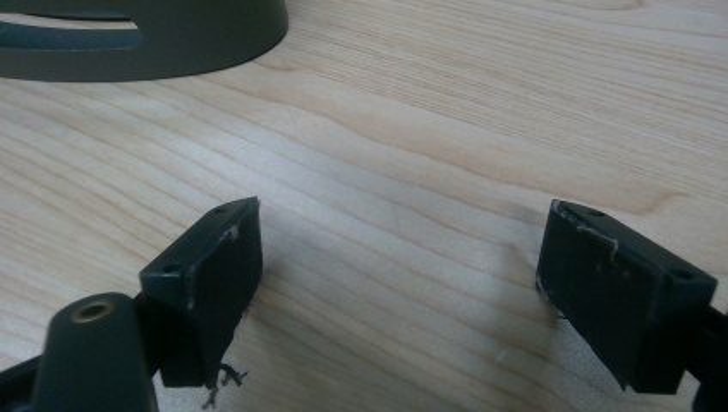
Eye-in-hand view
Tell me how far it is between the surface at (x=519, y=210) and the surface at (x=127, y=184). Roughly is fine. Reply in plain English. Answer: 5 inches or so.
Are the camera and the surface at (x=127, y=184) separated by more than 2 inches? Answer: Yep.
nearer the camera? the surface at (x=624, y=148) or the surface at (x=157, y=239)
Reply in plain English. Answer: The surface at (x=157, y=239), I think.
